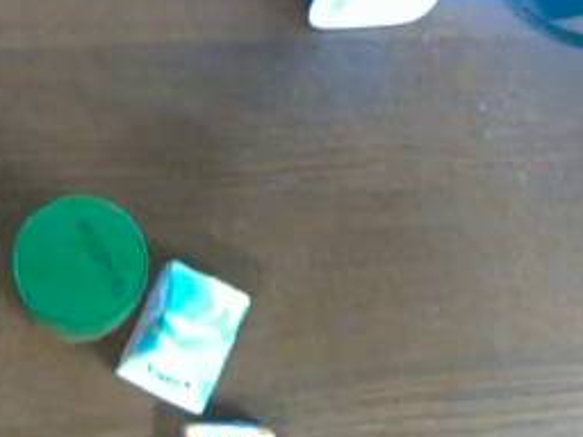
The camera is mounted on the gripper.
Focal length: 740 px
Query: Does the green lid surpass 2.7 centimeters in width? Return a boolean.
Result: true
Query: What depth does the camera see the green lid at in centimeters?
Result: 36
